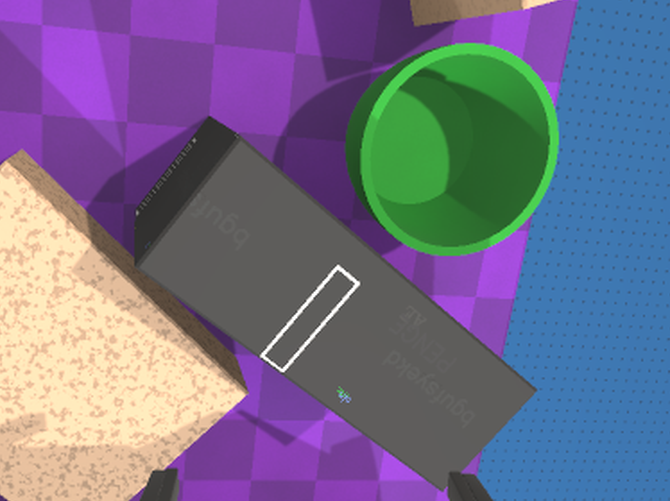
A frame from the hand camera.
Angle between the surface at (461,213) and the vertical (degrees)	11
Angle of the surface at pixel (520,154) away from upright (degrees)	7
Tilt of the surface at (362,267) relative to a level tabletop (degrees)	0
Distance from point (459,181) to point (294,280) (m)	0.096
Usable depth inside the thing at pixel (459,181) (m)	0.036
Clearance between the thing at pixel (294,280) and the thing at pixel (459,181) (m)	0.007
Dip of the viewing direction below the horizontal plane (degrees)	70
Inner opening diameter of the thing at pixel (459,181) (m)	0.051
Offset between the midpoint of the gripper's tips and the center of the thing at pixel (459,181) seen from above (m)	0.078
